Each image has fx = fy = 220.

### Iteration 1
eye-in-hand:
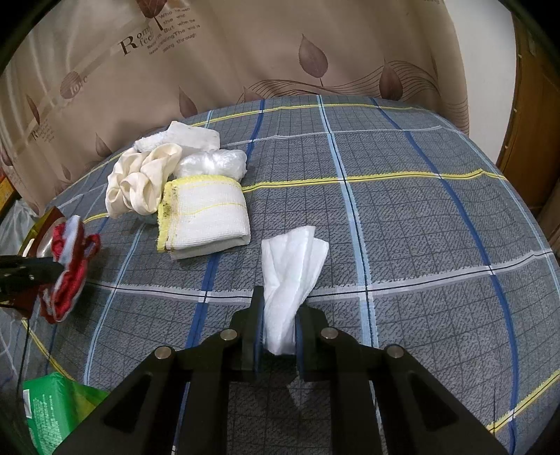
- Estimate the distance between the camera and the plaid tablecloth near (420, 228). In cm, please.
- 13.5 cm
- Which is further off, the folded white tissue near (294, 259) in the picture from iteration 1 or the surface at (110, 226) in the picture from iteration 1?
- the surface at (110, 226) in the picture from iteration 1
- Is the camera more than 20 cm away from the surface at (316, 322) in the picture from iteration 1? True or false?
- false

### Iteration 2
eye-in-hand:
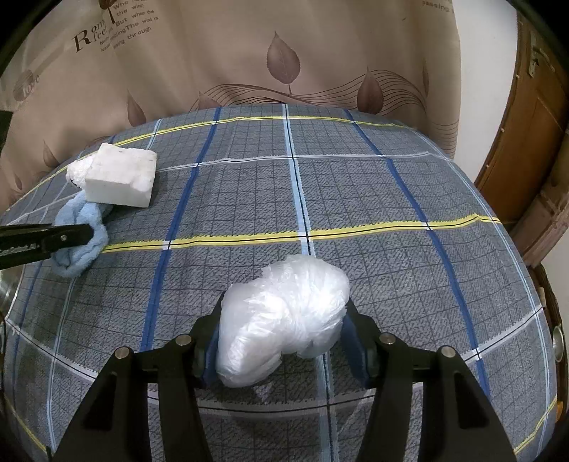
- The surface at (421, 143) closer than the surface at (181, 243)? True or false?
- false
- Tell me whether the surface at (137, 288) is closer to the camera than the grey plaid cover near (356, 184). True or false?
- true
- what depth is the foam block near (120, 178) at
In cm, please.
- 14.8 cm
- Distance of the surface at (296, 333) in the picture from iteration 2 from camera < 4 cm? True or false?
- false
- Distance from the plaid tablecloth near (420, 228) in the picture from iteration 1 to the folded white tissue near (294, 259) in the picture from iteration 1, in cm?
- 10.2 cm
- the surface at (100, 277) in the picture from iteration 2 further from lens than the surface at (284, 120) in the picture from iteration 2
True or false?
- false
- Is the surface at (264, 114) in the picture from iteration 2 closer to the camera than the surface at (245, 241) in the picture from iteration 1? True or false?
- false
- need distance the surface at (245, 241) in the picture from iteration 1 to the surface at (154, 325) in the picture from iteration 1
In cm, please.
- 9.1 cm
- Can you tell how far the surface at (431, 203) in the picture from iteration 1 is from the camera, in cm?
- 14.7 cm
